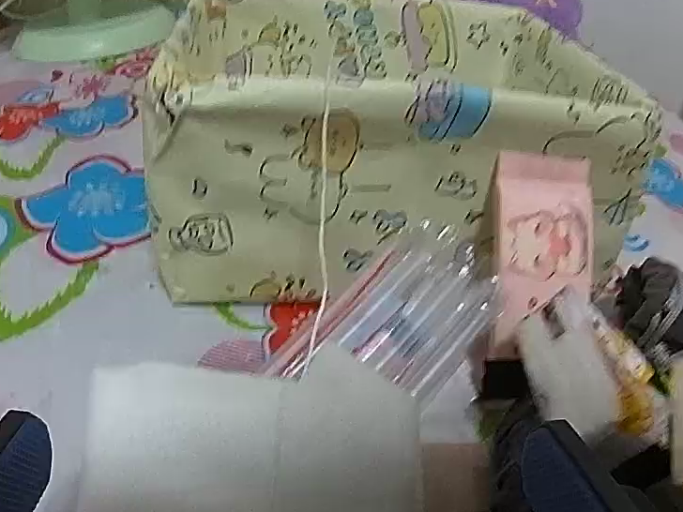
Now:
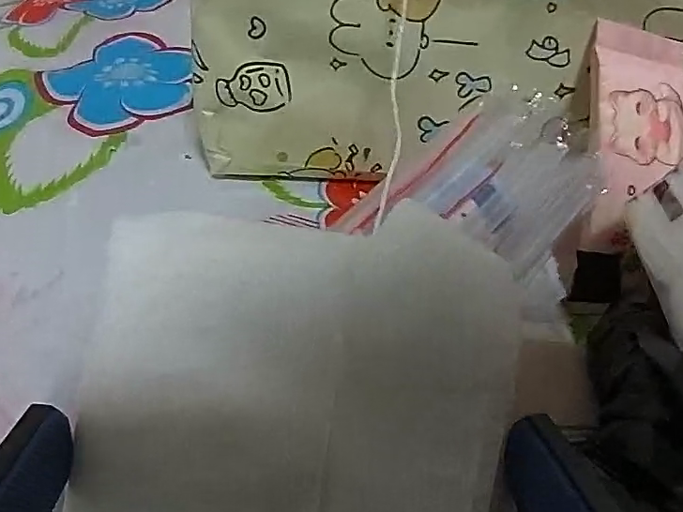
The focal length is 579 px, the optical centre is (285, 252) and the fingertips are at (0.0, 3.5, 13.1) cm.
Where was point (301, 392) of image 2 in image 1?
[246, 505]
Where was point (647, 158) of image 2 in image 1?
[546, 273]
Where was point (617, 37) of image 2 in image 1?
[519, 167]
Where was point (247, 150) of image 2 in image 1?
[200, 284]
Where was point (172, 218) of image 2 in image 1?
[141, 370]
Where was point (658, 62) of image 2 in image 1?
[559, 182]
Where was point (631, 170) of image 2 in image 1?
[531, 286]
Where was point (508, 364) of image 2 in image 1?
[408, 477]
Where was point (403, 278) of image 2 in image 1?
[321, 417]
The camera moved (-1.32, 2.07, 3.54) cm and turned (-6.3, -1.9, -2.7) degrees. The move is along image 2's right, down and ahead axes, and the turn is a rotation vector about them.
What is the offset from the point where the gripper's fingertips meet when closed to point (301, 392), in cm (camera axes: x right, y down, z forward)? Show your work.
Match in image 1: (246, 505)
Lens distortion: too large to triangulate
Estimated depth ≈ 10.6 cm
Right of the camera = (x - centre x) * depth / focal length = (301 - 285) * 10.6 / 579 = 0.3 cm
Down from the camera = (y - centre y) * depth / focal length = (392 - 252) * 10.6 / 579 = 2.6 cm
Offset = (right, down, depth) - fingertips = (0.3, 2.6, 10.6) - (0.0, 3.5, 13.1) = (0.3, -0.9, -2.5) cm
Between the fingers? maybe
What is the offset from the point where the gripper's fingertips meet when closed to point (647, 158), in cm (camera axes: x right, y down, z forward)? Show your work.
Match in image 1: (546, 273)
Lens distortion: too large to triangulate
Estimated depth ≈ 15.6 cm
Right of the camera ≈ 11.5 cm
Down from the camera ≈ -3.0 cm
Offset = (right, down, depth) - fingertips = (11.5, -3.0, 15.6) - (0.0, 3.5, 13.1) = (11.5, -6.5, 2.5) cm
Between the fingers? no
